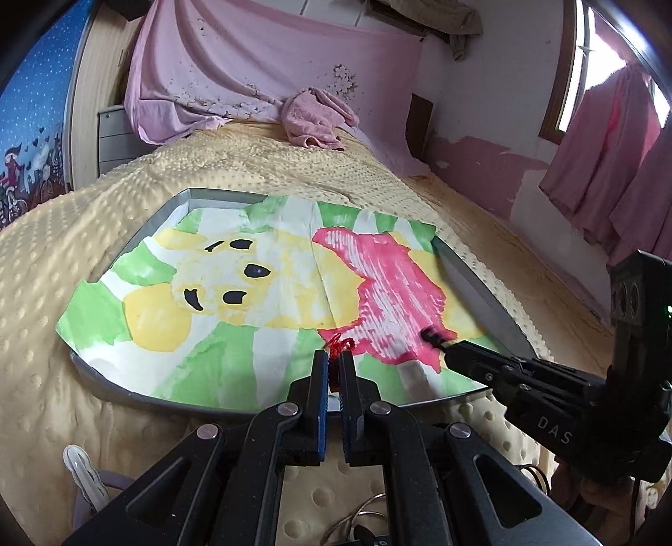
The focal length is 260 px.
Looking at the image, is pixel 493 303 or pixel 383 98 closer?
pixel 493 303

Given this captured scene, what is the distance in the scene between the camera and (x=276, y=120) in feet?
3.051

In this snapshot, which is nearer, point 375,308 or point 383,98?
point 375,308

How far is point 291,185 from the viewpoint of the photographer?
1.439 feet

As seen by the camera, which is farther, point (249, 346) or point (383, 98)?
point (383, 98)

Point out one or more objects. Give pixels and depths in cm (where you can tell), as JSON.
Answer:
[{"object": "paper", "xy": [261, 286], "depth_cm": 20.3}, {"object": "pink cloth", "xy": [315, 118], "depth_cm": 88.5}, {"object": "tray", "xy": [478, 290], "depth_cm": 27.5}, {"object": "red cord bracelet", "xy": [339, 345]}]

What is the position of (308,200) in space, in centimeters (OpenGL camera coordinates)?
(-2.8, 11.1, -29.7)

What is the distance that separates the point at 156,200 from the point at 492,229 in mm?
1014

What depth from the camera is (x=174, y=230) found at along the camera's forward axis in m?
0.219

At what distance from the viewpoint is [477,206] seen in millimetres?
1041

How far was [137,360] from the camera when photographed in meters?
0.113

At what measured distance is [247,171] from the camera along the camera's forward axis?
1.416 feet

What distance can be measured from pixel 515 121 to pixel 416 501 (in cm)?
146.7

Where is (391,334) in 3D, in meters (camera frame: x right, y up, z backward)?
(0.047, -0.033, -0.201)

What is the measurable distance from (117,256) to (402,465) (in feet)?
0.655

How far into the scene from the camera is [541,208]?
0.786m

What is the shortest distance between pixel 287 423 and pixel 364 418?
0.96 inches

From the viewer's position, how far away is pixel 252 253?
23.5cm
